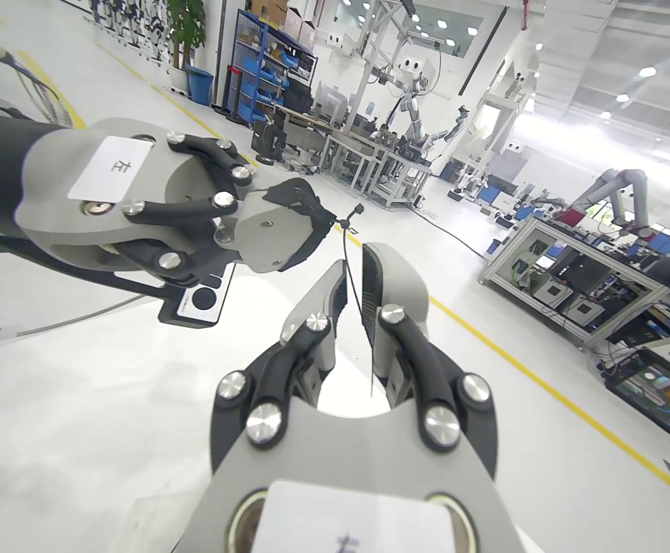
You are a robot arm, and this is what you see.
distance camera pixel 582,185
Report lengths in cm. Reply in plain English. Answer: In this image, the depth of pixel 582,185 is roughly 456.2 cm.
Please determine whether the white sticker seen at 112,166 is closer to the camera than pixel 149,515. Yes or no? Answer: Yes.
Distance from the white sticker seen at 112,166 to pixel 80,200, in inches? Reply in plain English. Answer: In the real scene, pixel 80,200 and the white sticker seen at 112,166 are separated by 0.8 in, point to point.
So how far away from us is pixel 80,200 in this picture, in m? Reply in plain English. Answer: The camera is separated from pixel 80,200 by 0.097 m.
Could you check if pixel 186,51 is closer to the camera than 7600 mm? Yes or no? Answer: Yes.
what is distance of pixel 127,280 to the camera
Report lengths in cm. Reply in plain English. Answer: Relative to the camera, pixel 127,280 sits at a depth of 16.9 cm.
